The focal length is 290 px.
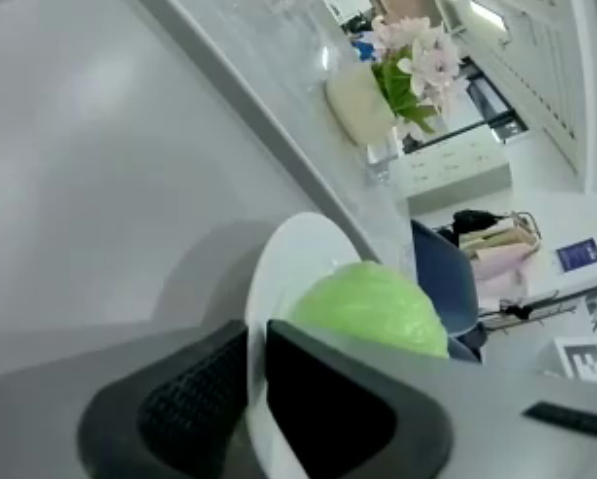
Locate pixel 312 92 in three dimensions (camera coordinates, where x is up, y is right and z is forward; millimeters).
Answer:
(198, 23, 369)

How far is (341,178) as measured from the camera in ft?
1.229

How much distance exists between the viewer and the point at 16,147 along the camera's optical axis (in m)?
0.070

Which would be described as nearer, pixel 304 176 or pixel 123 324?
pixel 123 324

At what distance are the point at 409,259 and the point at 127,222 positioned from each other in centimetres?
54.3

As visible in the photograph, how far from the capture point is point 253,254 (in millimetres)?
188

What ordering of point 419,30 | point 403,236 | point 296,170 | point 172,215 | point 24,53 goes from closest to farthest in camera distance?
point 24,53 < point 172,215 < point 296,170 < point 419,30 < point 403,236

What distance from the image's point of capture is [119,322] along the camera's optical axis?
9.9 centimetres

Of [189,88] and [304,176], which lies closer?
[189,88]

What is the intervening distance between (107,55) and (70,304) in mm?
118

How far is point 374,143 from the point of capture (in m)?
0.466

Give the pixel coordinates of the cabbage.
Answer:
(366, 306)

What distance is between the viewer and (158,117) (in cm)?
13.6

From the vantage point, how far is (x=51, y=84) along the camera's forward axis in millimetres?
81

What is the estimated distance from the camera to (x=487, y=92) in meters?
4.725

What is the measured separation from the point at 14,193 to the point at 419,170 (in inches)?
172.87

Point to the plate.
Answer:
(296, 261)

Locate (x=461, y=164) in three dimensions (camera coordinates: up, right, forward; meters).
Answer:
(0.903, 2.161, 3.612)

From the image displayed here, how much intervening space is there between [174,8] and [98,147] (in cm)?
11.4
